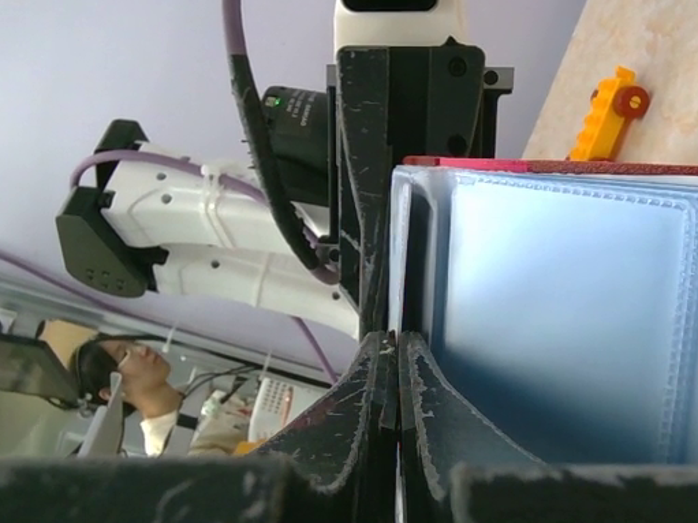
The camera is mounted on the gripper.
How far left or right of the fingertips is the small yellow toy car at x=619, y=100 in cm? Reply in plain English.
18.0 centimetres right or so.
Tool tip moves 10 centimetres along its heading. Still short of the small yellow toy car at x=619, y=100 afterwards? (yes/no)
yes
